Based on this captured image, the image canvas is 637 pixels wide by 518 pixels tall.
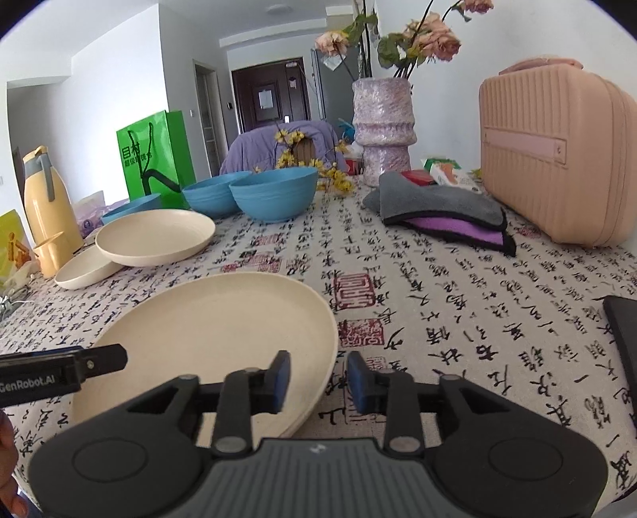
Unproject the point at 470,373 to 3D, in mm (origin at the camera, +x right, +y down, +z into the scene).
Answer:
(95, 54, 164)

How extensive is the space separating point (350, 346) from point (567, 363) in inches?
6.40

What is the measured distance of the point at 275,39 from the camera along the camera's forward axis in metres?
3.459

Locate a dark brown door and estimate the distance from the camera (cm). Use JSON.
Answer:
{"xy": [275, 99], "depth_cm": 409.6}

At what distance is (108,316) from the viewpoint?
11.04 inches

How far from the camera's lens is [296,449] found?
0.054 metres

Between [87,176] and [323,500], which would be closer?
[323,500]

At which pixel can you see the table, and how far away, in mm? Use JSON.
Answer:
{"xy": [438, 311], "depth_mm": 223}

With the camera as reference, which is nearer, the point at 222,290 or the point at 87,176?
the point at 222,290

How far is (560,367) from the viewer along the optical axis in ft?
0.483

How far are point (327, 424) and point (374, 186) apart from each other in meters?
0.552

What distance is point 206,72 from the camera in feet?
10.045

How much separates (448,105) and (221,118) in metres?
3.762

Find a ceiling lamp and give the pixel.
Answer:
[276, 9]

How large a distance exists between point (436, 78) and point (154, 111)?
2625 millimetres

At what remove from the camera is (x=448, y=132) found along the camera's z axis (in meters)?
0.995

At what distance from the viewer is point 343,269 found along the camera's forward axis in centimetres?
30.1

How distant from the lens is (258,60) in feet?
12.046

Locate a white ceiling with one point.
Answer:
[247,15]

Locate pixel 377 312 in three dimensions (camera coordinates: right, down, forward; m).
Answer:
(0.046, 0.020, 0.234)

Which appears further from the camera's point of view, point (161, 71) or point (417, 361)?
point (161, 71)
